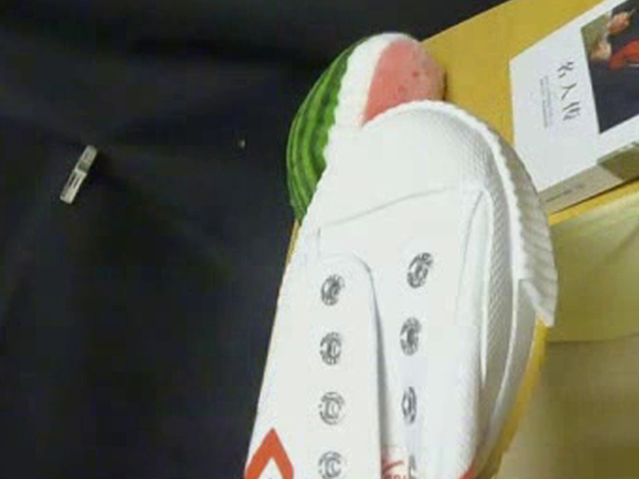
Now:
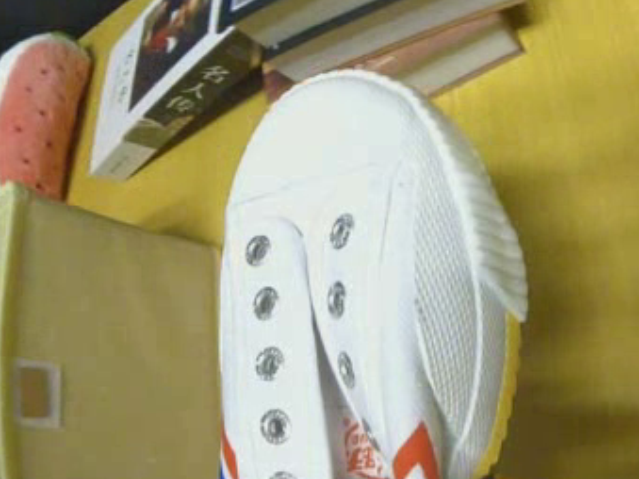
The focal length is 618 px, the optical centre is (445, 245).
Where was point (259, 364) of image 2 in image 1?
moved
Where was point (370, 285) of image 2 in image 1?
moved
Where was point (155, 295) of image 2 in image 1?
out of view
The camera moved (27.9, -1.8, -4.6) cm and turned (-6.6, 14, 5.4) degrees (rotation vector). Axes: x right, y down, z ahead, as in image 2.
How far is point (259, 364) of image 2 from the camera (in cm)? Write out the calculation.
Match in image 1: it moved, so can't triangulate
Depth ≈ 15.0 cm
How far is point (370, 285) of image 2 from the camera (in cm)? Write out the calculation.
Match in image 1: it moved, so can't triangulate
Depth ≈ 14.1 cm
